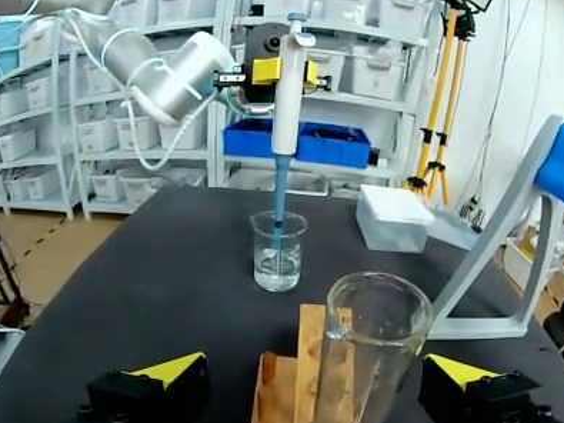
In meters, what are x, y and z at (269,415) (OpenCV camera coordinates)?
(-0.012, 0.136, 0.170)

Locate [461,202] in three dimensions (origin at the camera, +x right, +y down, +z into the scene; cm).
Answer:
(154.1, -12.3, 227.9)

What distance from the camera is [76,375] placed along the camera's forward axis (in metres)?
0.22

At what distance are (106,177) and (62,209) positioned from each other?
0.60m

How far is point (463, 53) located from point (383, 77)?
0.65 metres

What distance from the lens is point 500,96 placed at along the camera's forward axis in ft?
6.14

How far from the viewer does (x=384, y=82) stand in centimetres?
147.4

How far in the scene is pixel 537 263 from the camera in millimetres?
246

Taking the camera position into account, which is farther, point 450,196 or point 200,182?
point 450,196

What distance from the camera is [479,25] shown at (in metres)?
1.66

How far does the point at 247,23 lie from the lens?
4.821 ft

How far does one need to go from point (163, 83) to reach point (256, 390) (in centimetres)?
47.4

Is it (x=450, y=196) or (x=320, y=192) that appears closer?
(x=320, y=192)

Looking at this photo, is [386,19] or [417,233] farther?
[386,19]

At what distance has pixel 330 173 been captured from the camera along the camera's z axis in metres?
2.17

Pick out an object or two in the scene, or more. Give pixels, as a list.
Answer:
- glass test tube [361, 376]

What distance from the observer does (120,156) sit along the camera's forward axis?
6.139ft

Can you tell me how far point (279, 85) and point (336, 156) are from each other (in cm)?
144.5
